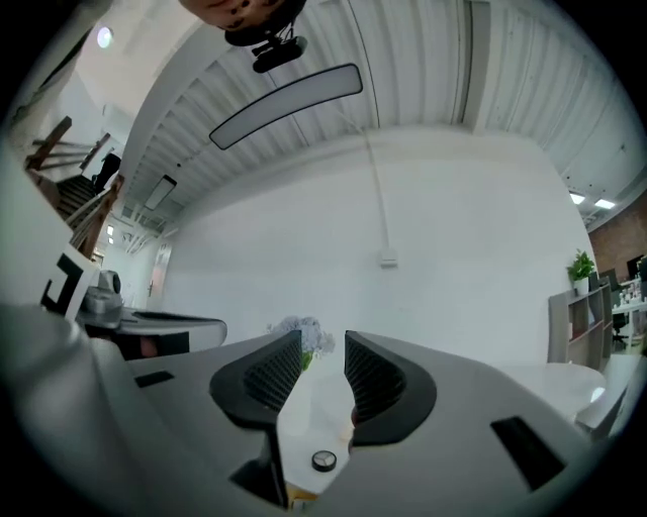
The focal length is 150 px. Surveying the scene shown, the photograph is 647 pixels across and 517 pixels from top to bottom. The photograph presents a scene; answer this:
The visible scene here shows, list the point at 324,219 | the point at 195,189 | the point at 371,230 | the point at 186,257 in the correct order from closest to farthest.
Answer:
1. the point at 371,230
2. the point at 324,219
3. the point at 186,257
4. the point at 195,189

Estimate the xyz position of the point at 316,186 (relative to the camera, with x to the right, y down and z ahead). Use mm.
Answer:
(-53, -544, 1139)

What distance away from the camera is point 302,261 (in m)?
0.96

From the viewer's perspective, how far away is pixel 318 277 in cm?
88.6

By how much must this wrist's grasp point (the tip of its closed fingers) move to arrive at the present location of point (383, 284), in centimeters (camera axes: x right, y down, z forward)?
(31.6, 9.8, 64.1)

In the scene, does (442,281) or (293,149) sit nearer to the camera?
(442,281)

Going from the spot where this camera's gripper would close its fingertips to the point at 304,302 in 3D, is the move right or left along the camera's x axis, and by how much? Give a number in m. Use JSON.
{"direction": "left", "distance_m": 0.103}

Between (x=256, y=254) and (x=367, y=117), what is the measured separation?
1560 millimetres

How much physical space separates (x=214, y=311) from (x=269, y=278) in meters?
0.67

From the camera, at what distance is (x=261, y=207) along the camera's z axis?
1297mm

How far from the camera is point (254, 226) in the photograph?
1242mm

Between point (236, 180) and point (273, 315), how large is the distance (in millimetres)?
1792

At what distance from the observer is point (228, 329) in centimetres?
99.6

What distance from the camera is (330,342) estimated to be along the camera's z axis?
24.8 cm

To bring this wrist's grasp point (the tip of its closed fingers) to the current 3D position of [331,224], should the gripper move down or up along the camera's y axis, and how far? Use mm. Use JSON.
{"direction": "up", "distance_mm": 251}

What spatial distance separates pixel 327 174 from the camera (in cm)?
115.0

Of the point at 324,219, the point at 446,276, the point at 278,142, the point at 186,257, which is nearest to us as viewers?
the point at 446,276

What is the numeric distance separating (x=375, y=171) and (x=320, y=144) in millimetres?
722

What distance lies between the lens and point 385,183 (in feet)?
3.07

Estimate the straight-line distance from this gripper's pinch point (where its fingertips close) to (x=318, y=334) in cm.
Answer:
17.5

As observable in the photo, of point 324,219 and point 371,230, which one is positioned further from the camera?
point 324,219

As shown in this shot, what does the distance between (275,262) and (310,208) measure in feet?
1.51

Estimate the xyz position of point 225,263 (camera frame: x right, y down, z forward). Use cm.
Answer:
(-88.1, 7.2, 123.6)

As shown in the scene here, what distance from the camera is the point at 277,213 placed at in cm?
119.1

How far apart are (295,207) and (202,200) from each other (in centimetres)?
197.5

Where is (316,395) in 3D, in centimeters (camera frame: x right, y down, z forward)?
(-3.7, 77.1, 65.9)

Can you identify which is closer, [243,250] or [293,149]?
[243,250]
